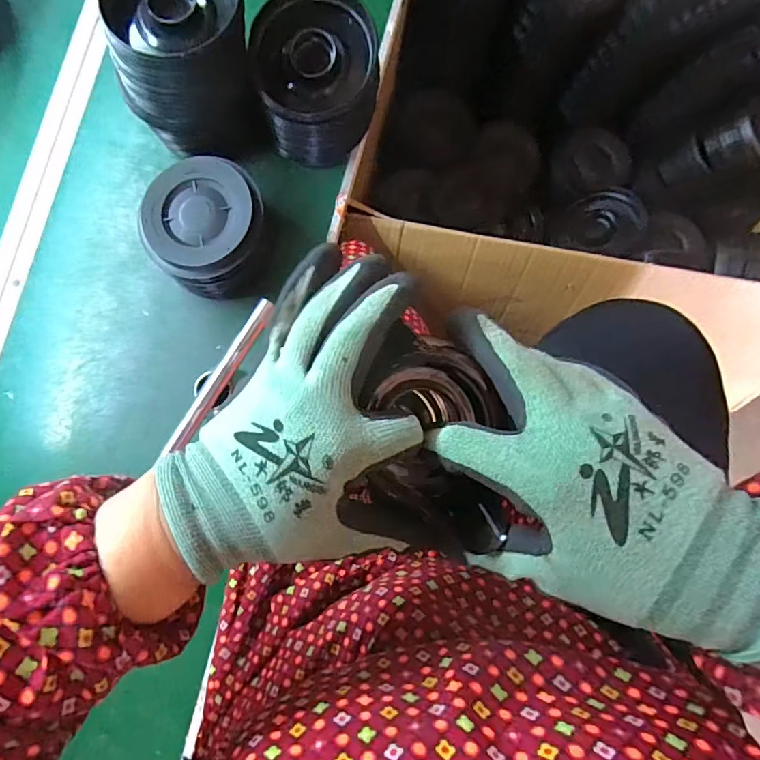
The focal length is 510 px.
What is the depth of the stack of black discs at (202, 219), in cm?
51.7
